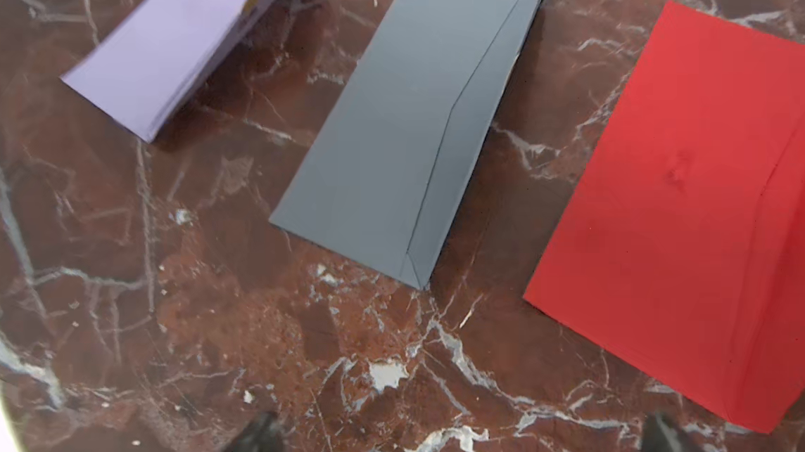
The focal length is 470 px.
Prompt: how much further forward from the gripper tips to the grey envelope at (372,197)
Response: approximately 19.8 cm

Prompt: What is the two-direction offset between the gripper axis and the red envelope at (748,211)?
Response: right: 16.1 cm; down: 5.5 cm

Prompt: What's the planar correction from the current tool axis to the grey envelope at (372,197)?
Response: left: 5.7 cm; down: 6.6 cm

